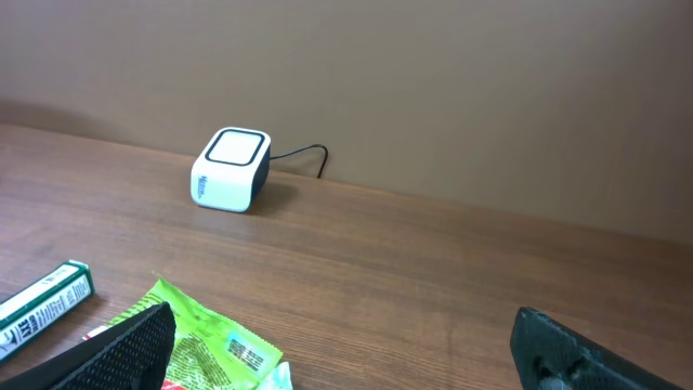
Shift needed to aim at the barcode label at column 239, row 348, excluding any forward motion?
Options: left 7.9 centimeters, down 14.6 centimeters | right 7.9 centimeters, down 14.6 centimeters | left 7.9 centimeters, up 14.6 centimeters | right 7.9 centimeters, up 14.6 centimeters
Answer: left 7.9 centimeters, down 14.6 centimeters
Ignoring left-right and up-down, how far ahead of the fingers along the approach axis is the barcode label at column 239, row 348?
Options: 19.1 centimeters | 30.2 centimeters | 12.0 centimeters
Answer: 12.0 centimeters
